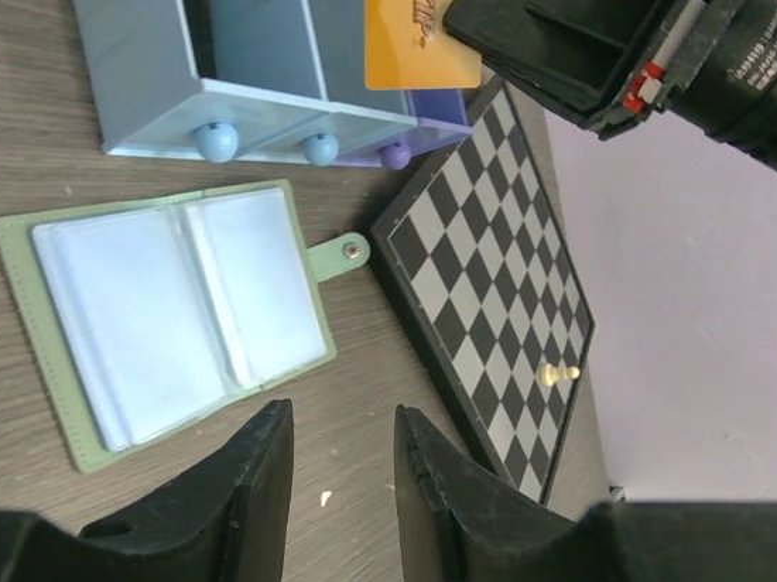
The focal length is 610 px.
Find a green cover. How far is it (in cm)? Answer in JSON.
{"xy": [91, 455], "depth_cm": 24.4}
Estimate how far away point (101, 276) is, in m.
0.249
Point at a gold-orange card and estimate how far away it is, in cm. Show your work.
Location: (416, 60)
Edge pixels: (365, 45), (465, 45)
Size in pixels = 465 − 365 = 100 px
Physical size ≈ 4.7 cm
Distance from the camera = focal length × physical size ÷ size in pixels = 610 × 4.7 ÷ 100 = 28.7 cm
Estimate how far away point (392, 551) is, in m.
0.394
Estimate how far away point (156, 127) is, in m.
0.251
